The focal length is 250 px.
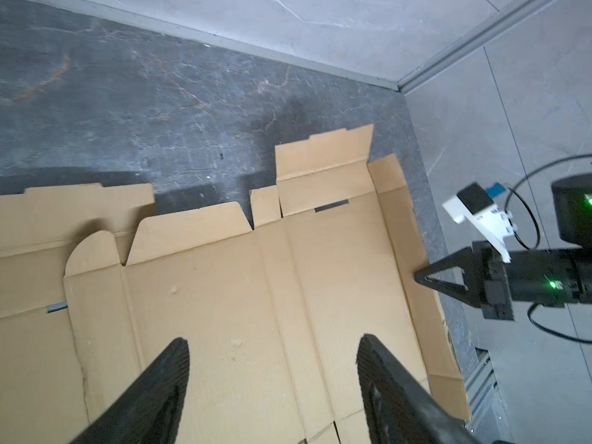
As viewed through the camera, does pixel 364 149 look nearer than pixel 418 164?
Yes

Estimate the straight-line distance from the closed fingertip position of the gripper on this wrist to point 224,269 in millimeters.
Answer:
232

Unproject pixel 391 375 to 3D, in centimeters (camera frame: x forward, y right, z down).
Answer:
(7.4, 2.6, 4.0)

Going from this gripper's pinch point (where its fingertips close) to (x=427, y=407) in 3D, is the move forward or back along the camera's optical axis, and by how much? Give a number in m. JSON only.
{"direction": "back", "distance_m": 0.031}

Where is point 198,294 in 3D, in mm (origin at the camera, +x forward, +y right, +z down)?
(293, -119, 81)

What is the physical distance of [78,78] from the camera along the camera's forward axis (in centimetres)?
25.8

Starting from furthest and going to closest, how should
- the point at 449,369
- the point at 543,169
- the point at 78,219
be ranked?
1. the point at 543,169
2. the point at 449,369
3. the point at 78,219

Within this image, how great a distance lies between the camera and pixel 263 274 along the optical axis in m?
0.338

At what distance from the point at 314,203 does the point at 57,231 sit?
0.307 meters

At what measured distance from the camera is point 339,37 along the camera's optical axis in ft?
1.617

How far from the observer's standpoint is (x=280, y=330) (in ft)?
1.108

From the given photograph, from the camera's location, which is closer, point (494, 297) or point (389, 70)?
point (494, 297)

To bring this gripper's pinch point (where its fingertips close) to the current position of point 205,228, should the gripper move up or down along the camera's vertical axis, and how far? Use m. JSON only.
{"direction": "up", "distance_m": 0.039}

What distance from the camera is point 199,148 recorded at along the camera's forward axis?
1.093ft

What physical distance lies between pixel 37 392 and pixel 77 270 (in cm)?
10.0

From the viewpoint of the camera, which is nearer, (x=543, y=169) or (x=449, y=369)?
(x=449, y=369)

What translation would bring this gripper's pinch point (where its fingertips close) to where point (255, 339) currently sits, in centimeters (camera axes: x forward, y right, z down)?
(22.3, -4.4, 9.2)

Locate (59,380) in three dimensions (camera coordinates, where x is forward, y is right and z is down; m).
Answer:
(0.217, -0.219, 0.137)

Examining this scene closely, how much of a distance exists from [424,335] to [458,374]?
5.6 cm

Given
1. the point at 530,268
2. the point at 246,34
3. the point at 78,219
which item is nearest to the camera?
the point at 78,219

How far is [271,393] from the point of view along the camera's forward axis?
32.1 cm

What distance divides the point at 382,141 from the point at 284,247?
405 mm

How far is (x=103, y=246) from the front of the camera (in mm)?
249

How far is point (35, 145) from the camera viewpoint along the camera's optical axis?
22.8cm

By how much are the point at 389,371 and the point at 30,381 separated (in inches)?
12.07

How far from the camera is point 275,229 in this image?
356mm

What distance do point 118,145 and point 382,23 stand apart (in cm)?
52.3
